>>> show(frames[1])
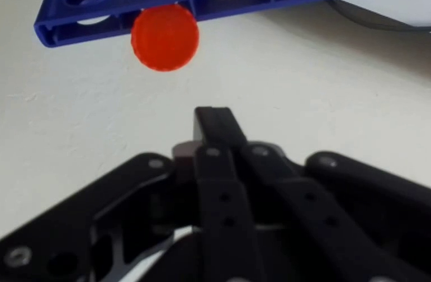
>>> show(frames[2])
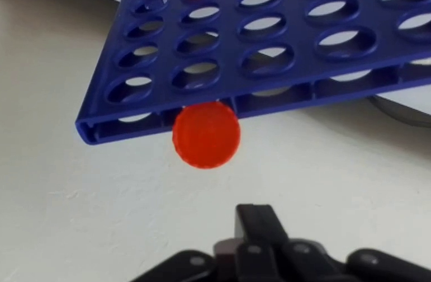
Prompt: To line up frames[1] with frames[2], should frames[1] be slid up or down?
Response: Down.

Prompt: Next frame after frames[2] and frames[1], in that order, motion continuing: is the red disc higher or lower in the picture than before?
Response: Higher.

